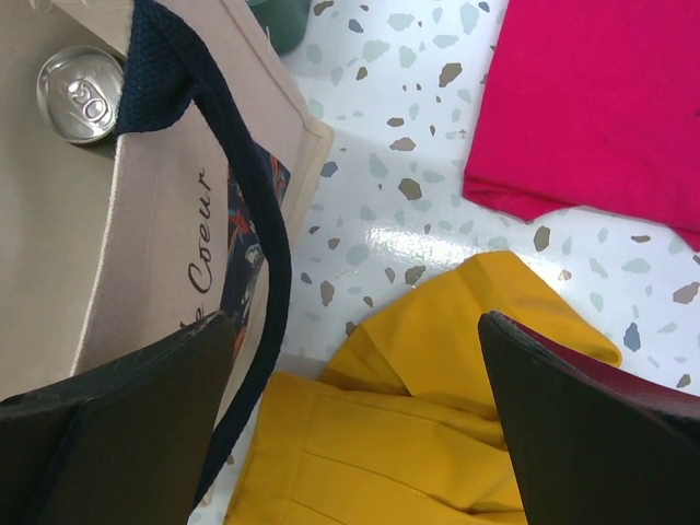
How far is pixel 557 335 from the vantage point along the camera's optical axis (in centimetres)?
29.5

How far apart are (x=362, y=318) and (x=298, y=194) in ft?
0.38

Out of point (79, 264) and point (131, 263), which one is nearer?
point (131, 263)

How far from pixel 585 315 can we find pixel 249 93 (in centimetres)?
29.2

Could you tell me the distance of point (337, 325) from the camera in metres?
0.36

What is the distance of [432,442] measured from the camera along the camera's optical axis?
0.974ft

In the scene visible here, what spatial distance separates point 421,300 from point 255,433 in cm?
15.9

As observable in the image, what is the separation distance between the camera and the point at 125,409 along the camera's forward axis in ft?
0.27

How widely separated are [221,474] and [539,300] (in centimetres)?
29.7

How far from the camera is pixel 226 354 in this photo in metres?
0.14

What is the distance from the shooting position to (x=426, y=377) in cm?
32.0

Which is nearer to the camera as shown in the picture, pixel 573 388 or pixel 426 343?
pixel 573 388

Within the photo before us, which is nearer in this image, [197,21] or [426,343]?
[197,21]

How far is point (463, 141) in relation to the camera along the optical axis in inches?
13.91

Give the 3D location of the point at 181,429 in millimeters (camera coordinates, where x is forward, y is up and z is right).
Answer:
(105, -39, -44)

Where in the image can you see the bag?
[98, 252]

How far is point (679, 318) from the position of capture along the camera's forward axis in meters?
0.33

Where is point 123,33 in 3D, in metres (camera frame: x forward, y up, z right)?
(0.194, 0.108, -0.108)
